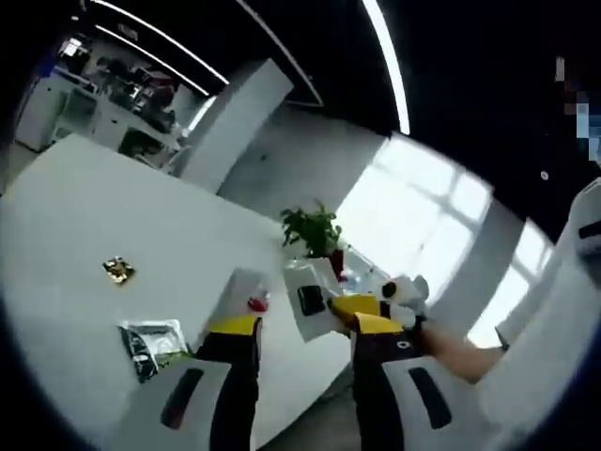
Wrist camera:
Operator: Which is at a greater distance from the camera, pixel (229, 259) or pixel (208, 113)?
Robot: Pixel (208, 113)
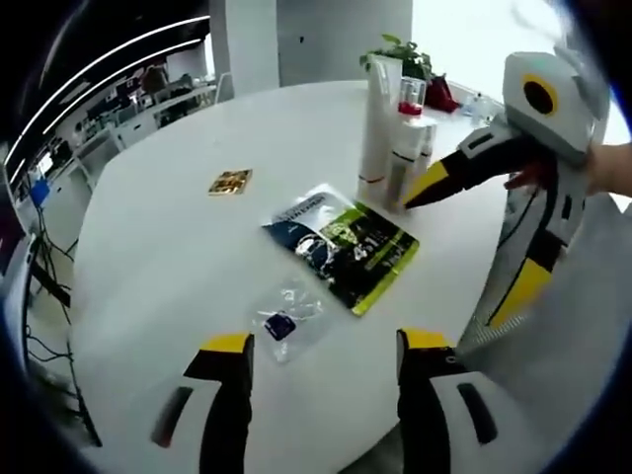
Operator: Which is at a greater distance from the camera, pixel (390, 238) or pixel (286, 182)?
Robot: Pixel (286, 182)
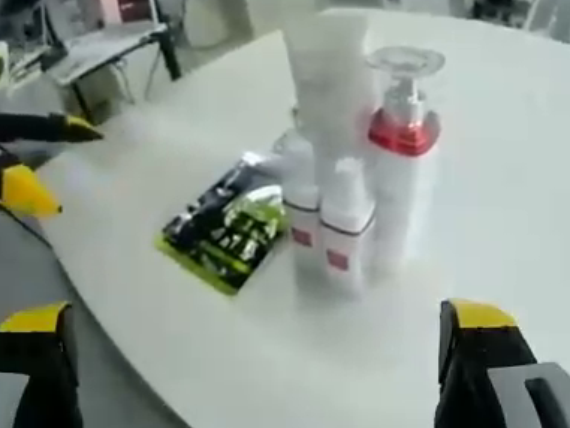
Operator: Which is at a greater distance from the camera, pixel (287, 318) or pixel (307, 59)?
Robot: Pixel (287, 318)
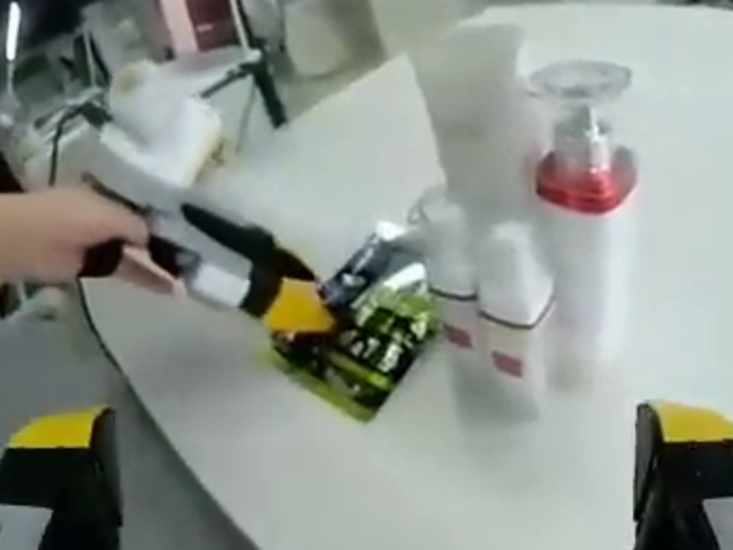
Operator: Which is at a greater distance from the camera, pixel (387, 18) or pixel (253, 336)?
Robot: Pixel (387, 18)
